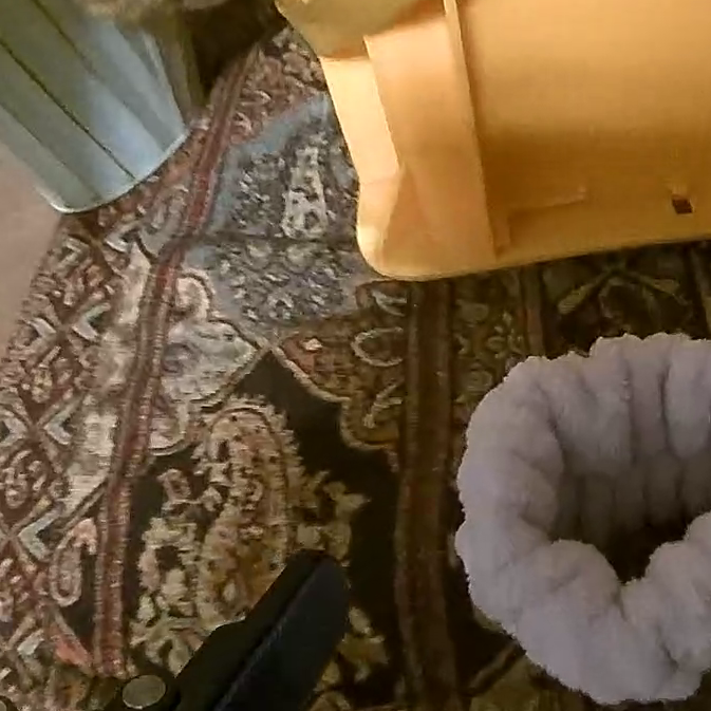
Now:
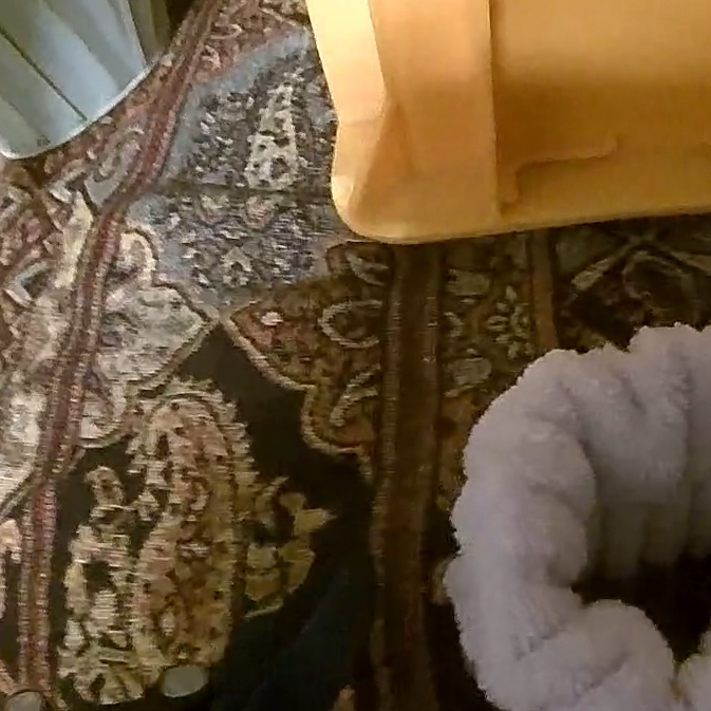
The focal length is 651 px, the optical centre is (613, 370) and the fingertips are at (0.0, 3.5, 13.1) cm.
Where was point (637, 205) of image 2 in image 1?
[608, 240]
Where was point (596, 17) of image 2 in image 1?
[559, 92]
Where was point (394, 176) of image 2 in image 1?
[407, 226]
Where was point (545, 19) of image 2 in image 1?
[518, 97]
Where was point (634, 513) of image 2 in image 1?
[601, 485]
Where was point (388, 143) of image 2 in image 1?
[401, 200]
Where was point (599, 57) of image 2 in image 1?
[566, 123]
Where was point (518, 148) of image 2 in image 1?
[506, 199]
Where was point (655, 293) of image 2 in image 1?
[624, 312]
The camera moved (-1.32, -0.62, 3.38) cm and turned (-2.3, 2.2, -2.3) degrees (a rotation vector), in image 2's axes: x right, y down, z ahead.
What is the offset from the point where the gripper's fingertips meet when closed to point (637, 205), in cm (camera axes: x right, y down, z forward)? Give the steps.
Same point in image 1: (608, 240)
Lens distortion: small
Without the rotation = (608, 240) rotated by (2.3, -2.2, 2.3) degrees = (589, 212)
Parallax in x = 589 - 637 = -48 px
Pixels from centre = 589 - 613 = -24 px
Depth = (focal length * move right - pixels from centre * move ahead) / parallax = (651 * (-1.32) - (-24) * 3.38) / (-48) = (-859.32 - (-81.12)) / (-48) = -778.2 / (-48) = 16.2 cm
Right of the camera = (x - centre x) * depth / focal length = (637 - 613) * 16.2 / 651 = 0.6 cm
Down from the camera = (y - centre y) * depth / focal length = (205 - 370) * 16.2 / 651 = -4.1 cm
Offset = (right, down, depth) - fingertips = (0.6, -4.1, 16.2) - (0.0, 3.5, 13.1) = (0.6, -7.6, 3.1) cm
Between the fingers? no
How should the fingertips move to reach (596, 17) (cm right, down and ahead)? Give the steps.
Same point in image 1: (559, 92)
Lens distortion: large, but it mostly cancels out here
Without the rotation = (559, 92) rotated by (2.3, -2.2, 2.3) degrees = (545, 57)
Parallax in x = 545 - 596 = -51 px
Pixels from centre = 545 - 613 = -68 px
Depth = (focal length * move right - pixels from centre * move ahead) / parallax = (651 * (-1.32) - (-68) * 3.38) / (-51) = (-859.32 - (-229.84)) / (-51) = -629.48 / (-51) = 12.3 cm
Right of the camera ≈ -0.4 cm
Down from the camera ≈ -7.5 cm
Offset = (right, down, depth) - fingertips = (-0.4, -7.5, 12.3) - (0.0, 3.5, 13.1) = (-0.4, -11.0, -0.8) cm
Between the fingers? no
